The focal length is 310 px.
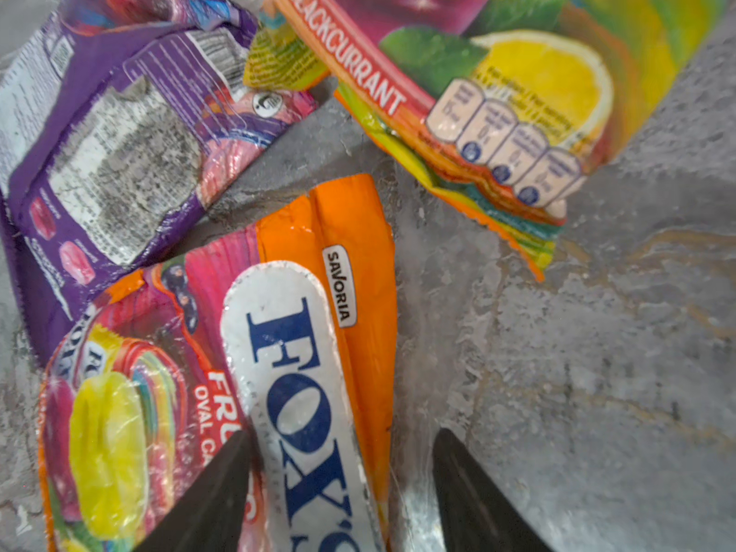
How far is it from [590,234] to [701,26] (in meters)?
0.051

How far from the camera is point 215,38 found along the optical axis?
4.71 inches

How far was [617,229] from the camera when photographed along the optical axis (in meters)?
0.104

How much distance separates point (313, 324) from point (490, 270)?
63 mm

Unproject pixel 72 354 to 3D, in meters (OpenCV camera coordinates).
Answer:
(-0.108, 0.027, 0.103)

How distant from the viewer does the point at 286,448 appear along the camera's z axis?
8.8 centimetres

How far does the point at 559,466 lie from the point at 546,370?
0.027 m

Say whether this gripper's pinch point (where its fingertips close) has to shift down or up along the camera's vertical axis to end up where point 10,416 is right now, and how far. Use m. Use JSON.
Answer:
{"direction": "down", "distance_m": 0.024}

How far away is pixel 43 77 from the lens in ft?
0.394

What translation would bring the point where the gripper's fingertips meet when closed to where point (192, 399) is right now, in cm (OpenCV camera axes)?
(-4.7, -1.1, 0.1)

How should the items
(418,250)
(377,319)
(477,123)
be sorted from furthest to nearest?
(418,250)
(377,319)
(477,123)

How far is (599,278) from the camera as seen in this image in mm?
104

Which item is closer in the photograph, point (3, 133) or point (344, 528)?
point (344, 528)

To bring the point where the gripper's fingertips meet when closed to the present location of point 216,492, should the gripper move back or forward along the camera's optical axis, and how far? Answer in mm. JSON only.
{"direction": "back", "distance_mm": 26}

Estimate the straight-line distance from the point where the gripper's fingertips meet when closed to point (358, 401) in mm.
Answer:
15

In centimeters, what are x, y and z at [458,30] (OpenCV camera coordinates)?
(2.0, -5.2, 7.0)

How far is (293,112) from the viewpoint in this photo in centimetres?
11.6

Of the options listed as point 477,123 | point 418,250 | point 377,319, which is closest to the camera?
point 477,123

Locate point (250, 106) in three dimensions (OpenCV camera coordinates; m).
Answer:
(-0.046, -0.062, 0.115)

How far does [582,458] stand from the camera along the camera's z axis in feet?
0.335

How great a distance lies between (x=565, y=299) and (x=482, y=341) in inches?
1.12

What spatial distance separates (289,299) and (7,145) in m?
0.158

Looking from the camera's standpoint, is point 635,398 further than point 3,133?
No

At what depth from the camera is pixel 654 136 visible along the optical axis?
10.4cm

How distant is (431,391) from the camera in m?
0.112

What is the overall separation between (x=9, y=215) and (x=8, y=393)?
0.320 feet
